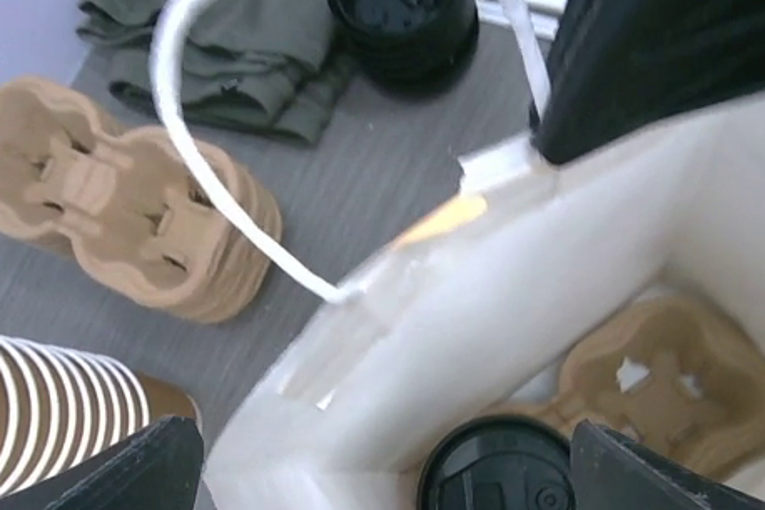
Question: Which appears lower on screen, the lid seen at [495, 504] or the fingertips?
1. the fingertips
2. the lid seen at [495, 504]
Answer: 2.

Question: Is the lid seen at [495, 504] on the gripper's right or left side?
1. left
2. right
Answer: 2.

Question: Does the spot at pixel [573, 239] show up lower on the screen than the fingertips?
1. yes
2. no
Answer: 2.

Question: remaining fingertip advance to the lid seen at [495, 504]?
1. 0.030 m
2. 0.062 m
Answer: 2.

